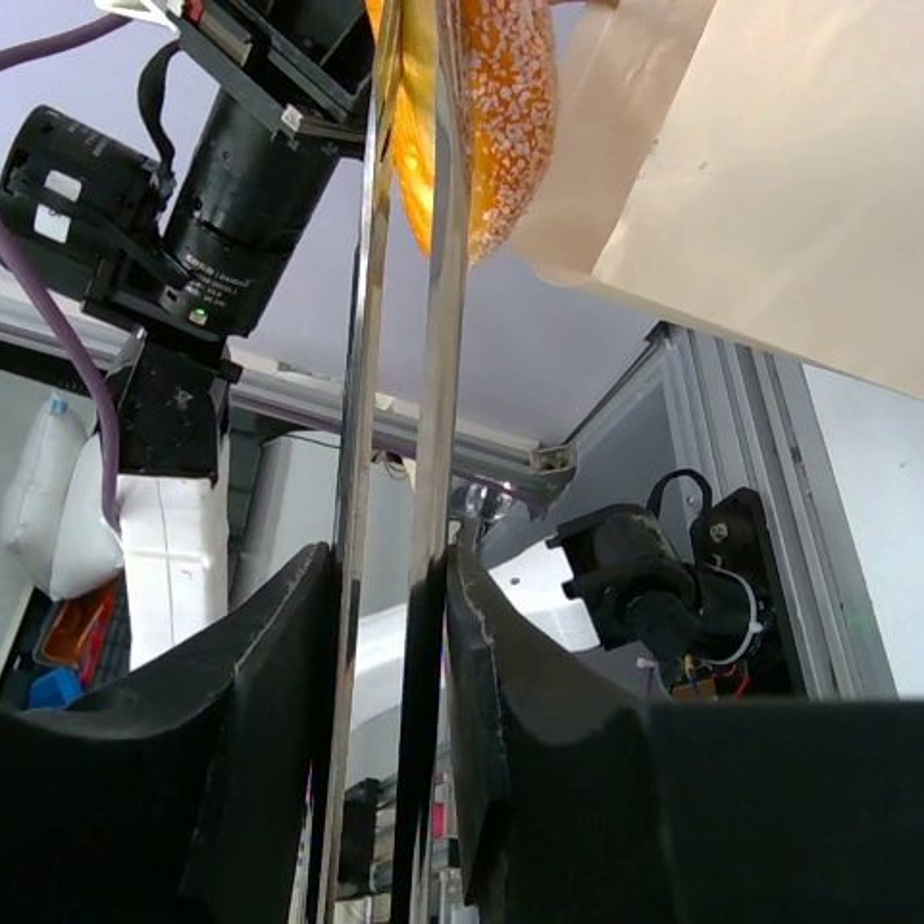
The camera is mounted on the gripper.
Depth-wise, along the approach, the bread loaf lies in front of the fingers by 3.5 in.
The gap from the gripper tips to the bag near (x=797, y=178) is around 5.6 in.
The bread loaf lies to the gripper's right.
